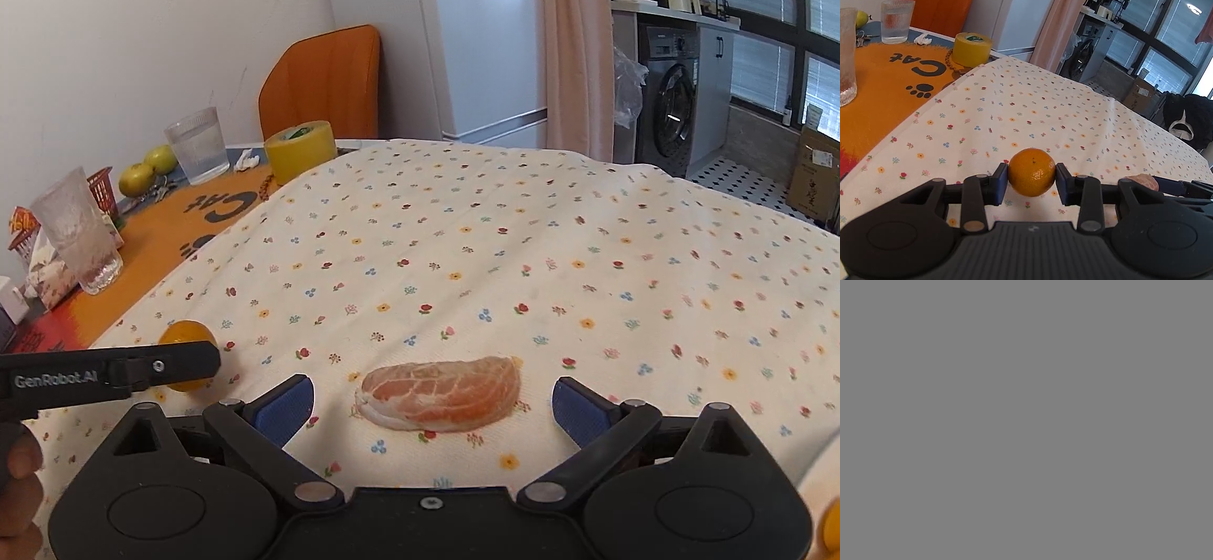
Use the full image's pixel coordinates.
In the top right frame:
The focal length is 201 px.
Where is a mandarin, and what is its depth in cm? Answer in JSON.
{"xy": [1032, 176], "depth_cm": 13.3}
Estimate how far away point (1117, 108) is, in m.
0.463
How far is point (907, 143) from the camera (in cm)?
18.7
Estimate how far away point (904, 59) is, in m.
0.321
